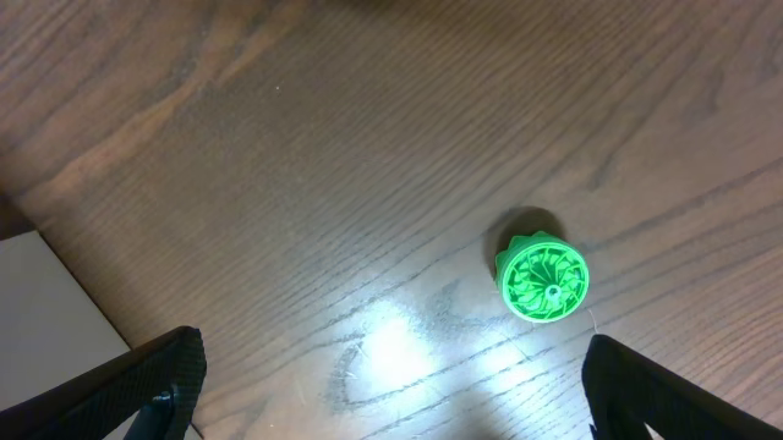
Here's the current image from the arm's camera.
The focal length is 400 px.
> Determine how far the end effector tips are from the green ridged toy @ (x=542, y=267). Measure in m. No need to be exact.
0.16
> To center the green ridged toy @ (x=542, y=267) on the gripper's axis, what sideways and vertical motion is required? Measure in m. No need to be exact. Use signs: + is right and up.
(0.09, -0.05)
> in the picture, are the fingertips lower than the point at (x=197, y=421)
no
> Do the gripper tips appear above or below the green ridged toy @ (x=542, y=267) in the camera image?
below
